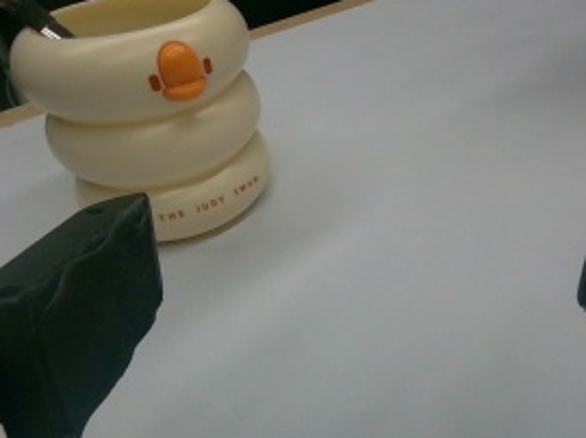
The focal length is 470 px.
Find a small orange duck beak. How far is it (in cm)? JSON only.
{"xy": [181, 68], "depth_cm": 18.4}
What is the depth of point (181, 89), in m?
0.19
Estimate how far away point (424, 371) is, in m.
0.17
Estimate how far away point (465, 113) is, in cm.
32.9
